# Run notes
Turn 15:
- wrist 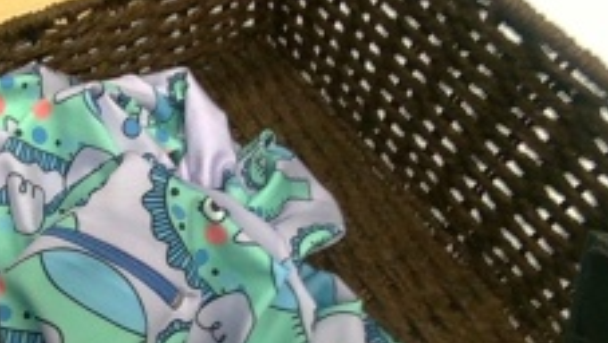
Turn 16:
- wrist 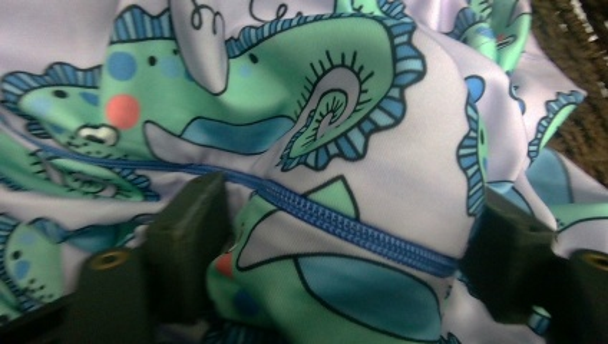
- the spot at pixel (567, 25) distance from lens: 14.5 cm
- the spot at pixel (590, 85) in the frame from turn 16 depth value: 14.2 cm
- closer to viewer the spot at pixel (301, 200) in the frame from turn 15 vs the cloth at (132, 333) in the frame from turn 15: The cloth at (132, 333) in the frame from turn 15
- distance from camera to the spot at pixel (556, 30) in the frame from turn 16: 14.3 cm
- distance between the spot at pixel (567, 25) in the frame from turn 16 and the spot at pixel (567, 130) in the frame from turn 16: 5.0 cm
